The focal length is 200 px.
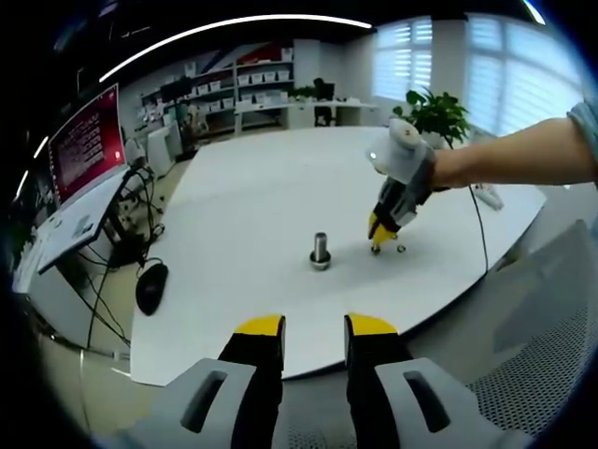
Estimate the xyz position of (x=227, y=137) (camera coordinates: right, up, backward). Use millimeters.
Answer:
(-1827, 2002, -3761)

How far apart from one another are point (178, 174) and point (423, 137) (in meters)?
3.471

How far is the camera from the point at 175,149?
3151mm

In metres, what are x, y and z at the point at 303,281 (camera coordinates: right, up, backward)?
(-0.012, -0.088, -0.323)

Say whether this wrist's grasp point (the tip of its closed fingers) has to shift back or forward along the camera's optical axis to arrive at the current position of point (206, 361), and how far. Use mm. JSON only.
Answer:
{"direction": "back", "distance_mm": 68}

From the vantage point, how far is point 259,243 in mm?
391

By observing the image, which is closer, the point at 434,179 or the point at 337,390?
the point at 337,390

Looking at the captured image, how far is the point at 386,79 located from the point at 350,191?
3973 millimetres

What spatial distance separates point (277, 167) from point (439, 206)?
0.550m

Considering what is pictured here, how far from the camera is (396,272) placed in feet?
1.077

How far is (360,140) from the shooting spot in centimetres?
95.7

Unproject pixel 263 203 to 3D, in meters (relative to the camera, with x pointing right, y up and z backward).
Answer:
(-0.123, 0.064, -0.500)

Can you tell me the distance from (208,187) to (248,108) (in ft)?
9.081

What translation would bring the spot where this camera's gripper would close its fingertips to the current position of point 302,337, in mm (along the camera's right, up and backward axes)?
(-9, -103, -125)

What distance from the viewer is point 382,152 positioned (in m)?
0.231

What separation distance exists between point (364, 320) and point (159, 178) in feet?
13.002

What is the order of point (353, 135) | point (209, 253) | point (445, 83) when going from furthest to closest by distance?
1. point (445, 83)
2. point (353, 135)
3. point (209, 253)

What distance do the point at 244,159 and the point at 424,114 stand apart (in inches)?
34.71

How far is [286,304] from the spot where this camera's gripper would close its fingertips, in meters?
0.182

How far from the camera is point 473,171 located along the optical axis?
7.86 inches

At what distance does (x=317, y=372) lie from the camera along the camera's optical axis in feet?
0.696

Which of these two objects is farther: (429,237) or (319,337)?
(429,237)

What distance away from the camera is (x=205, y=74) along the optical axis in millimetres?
3480

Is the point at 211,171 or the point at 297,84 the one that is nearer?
the point at 211,171

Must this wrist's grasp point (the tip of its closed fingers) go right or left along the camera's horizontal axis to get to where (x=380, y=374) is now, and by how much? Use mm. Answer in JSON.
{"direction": "right", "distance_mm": 27}

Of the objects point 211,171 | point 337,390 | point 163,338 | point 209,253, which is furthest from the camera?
point 211,171

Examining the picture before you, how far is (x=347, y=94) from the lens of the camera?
13.793 ft
